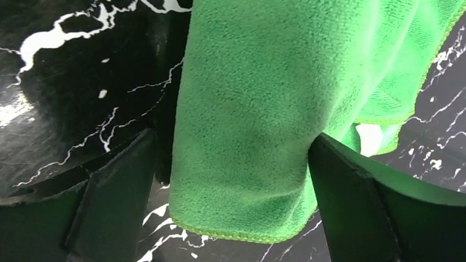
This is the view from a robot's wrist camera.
Question: What distance along the pointing axis separates the jaws from the green towel seen at column 327, row 8 in centimeters?
Answer: 1.0 cm

Question: How far should the hand move laterally to line up with the green towel seen at column 327, row 8?
A) 3.5 cm to the left
B) 3.5 cm to the right
Answer: B)

